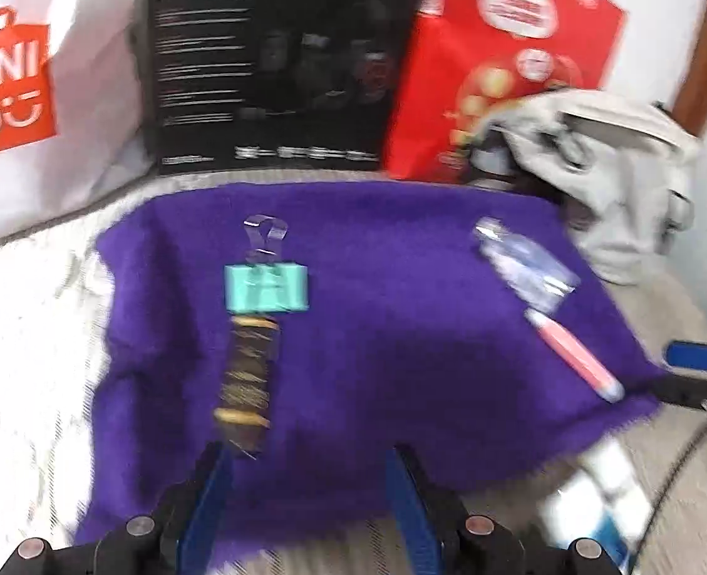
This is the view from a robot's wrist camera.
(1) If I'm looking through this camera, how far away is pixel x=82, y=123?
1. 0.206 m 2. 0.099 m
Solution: 1.
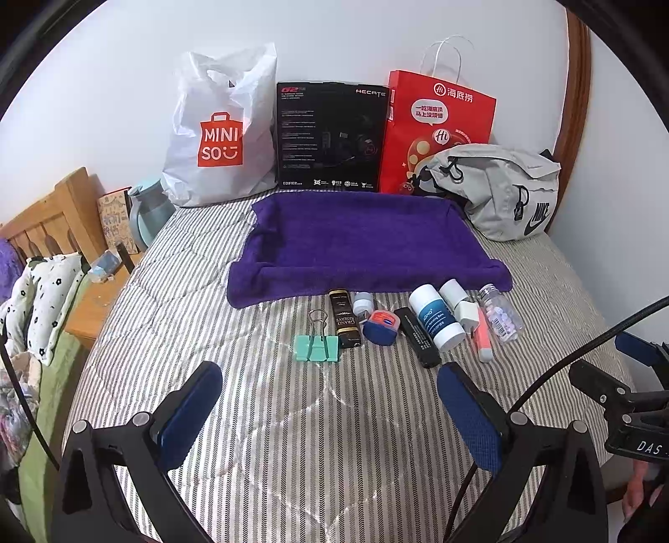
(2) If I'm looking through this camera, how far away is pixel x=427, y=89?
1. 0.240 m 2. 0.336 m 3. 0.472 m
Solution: 2.
